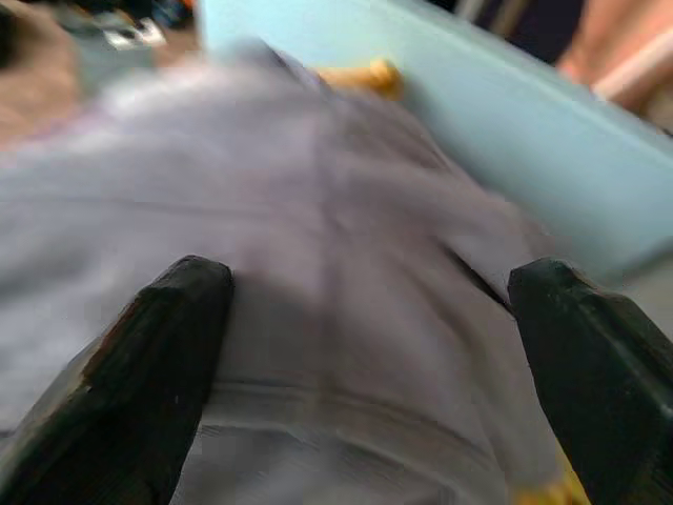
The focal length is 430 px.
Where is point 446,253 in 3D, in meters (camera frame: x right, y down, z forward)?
(0.034, 0.002, 0.129)

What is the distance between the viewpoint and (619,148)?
21.1 cm

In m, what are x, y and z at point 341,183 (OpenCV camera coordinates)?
(0.002, -0.019, 0.126)

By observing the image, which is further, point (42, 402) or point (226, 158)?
point (226, 158)

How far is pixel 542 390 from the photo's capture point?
8.7cm

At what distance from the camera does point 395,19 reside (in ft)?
0.731

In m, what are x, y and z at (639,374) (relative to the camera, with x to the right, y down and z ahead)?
(0.043, 0.018, 0.060)

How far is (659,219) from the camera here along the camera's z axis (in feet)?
0.725

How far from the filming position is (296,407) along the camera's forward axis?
0.283ft

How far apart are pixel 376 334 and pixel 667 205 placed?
203 mm

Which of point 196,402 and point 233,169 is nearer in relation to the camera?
point 196,402

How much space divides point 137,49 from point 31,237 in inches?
43.12

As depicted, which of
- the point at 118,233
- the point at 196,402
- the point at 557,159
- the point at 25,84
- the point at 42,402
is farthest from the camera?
the point at 25,84

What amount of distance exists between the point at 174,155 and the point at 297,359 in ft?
0.243

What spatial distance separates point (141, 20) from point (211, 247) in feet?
3.781

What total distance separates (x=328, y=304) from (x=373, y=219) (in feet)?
0.113

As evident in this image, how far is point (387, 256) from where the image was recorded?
0.115 m

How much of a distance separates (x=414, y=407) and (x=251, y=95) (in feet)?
0.358

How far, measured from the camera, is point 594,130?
0.212 metres

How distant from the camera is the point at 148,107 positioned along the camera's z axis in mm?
139

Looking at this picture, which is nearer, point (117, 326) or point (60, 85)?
point (117, 326)

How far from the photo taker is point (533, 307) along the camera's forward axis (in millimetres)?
90

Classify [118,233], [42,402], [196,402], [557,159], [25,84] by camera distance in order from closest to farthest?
[42,402] < [196,402] < [118,233] < [557,159] < [25,84]
